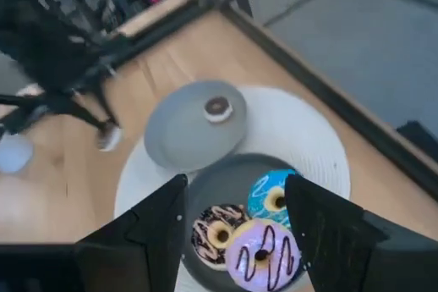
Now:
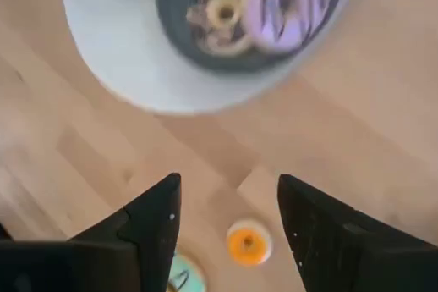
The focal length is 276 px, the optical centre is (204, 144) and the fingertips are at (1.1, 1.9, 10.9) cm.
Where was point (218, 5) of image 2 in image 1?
[216, 230]
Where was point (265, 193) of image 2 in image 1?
out of view
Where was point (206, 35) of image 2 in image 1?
[200, 244]
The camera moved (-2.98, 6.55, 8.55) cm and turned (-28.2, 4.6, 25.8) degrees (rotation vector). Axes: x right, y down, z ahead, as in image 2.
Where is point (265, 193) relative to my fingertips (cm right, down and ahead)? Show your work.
Match in image 1: out of view, so can't triangulate
Depth by eye ≈ 28.1 cm
Right of the camera = (x - centre x) * depth / focal length = (265 - 204) * 28.1 / 276 = 6.2 cm
Down from the camera = (y - centre y) * depth / focal length = (193 - 144) * 28.1 / 276 = 5.0 cm
From the fingertips = (right, down, depth) - fingertips = (6.2, 5.0, 28.1) - (1.1, 1.9, 10.9) = (5.1, 3.1, 17.2) cm
If I closed now, would that point be between the fingertips? no
